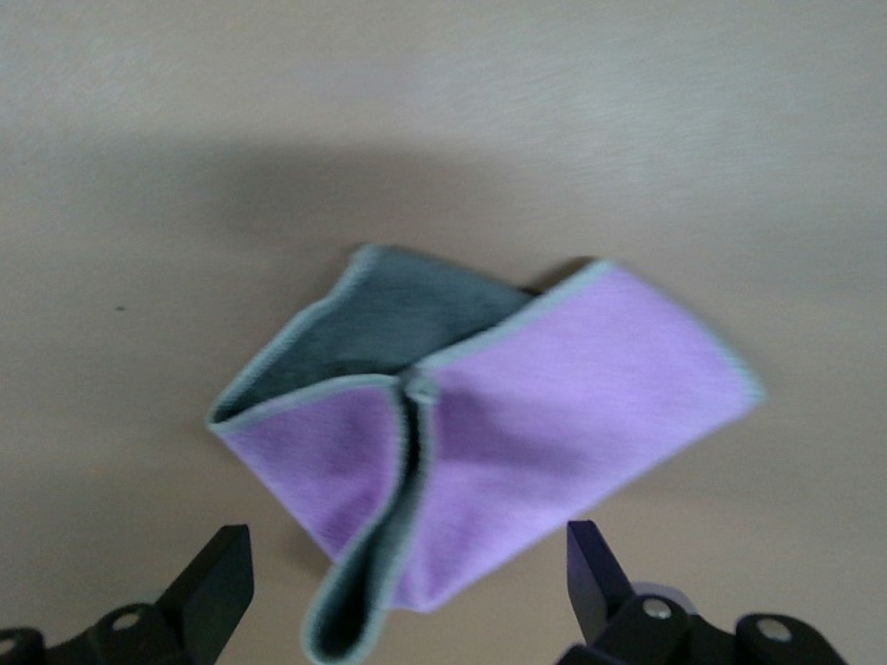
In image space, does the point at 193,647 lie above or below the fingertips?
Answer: Below.
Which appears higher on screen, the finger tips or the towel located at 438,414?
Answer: The towel located at 438,414.
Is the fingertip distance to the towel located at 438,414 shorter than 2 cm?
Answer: No.
